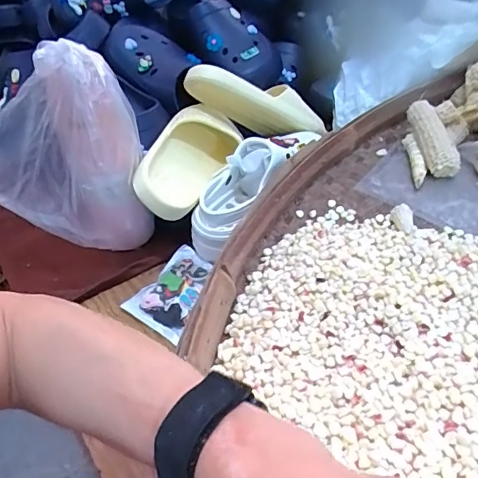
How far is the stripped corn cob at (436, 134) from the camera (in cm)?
60.7
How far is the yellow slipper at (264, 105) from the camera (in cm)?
66.5
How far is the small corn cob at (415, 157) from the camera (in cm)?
61.4
